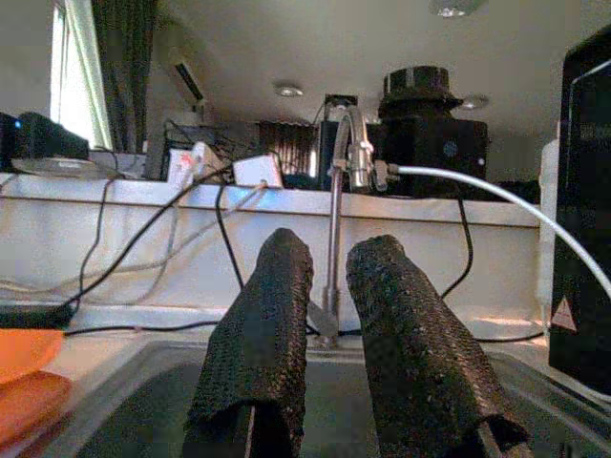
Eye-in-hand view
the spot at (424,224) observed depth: 0.633 meters
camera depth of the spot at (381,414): 0.073 meters
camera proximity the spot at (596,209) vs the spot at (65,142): the spot at (596,209)
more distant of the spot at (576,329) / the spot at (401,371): the spot at (576,329)
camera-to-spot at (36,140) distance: 0.643 meters
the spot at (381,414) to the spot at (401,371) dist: 0.013 meters
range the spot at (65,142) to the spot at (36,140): 0.076 meters
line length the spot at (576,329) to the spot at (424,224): 0.251 meters
